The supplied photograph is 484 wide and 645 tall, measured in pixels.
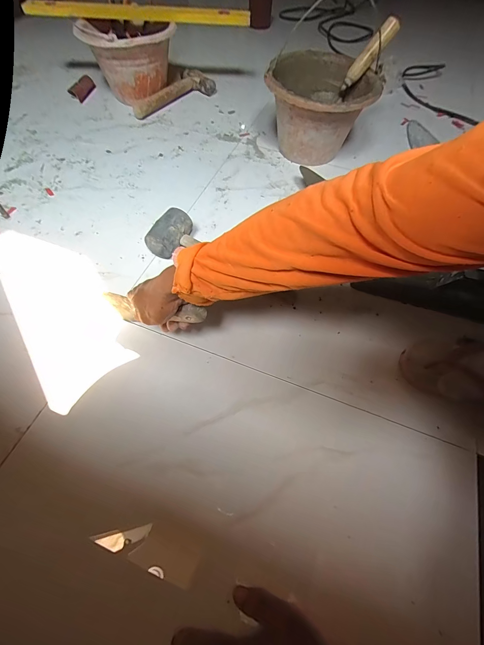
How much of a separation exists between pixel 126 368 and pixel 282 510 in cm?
30.1

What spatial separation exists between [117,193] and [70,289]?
0.936ft

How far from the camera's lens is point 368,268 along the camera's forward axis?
0.805 feet

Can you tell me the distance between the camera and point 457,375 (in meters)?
0.454

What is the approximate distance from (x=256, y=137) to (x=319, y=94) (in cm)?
18.6

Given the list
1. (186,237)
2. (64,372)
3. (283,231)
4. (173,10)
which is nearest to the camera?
(283,231)

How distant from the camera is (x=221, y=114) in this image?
2.944 ft

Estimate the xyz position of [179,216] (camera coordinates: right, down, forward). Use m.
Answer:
(-0.118, -0.202, 0.568)

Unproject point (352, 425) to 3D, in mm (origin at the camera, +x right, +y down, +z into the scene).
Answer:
(161, 150, 434)

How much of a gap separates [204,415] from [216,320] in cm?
16.0

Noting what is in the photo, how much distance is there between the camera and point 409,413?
450 mm

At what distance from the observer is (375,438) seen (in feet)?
1.395

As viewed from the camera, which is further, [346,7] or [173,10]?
[346,7]

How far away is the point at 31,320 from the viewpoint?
0.508m

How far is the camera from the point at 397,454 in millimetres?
413

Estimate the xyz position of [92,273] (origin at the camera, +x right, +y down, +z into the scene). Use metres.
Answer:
(-0.284, -0.092, 0.566)

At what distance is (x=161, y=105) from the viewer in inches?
35.90

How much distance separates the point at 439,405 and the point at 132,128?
1.004 meters

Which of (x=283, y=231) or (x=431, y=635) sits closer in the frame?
(x=283, y=231)

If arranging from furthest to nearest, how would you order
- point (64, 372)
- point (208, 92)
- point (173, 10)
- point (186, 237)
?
1. point (208, 92)
2. point (173, 10)
3. point (186, 237)
4. point (64, 372)

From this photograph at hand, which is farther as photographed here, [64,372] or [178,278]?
[64,372]

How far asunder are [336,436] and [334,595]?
173mm

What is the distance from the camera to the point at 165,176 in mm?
732
